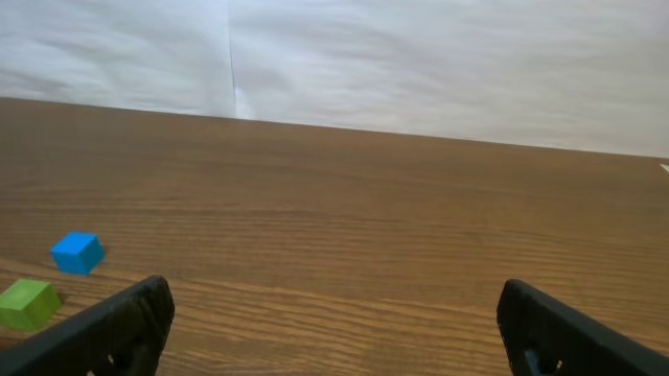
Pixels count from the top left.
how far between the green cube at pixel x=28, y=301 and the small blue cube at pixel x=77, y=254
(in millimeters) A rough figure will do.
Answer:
52 millimetres
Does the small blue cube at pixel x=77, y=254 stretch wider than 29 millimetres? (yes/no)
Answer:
yes
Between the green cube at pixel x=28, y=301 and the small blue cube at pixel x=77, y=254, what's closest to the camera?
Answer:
the green cube
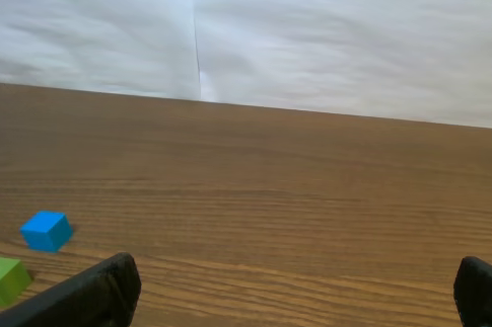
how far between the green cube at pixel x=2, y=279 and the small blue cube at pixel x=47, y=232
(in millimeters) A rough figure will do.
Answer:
52 millimetres
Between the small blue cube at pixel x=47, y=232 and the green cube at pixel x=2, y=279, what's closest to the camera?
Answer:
the green cube
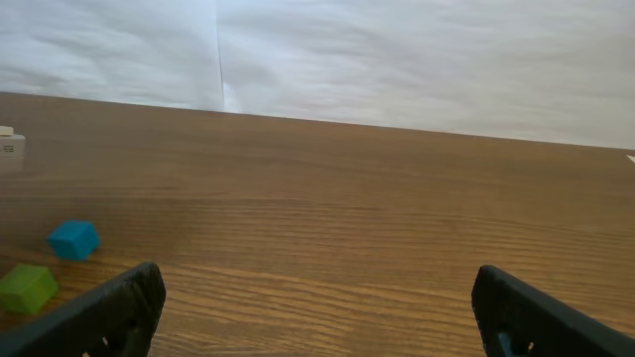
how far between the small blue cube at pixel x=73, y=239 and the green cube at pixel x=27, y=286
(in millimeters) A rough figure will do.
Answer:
53 millimetres
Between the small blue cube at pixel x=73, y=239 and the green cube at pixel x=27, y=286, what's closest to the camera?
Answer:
the green cube
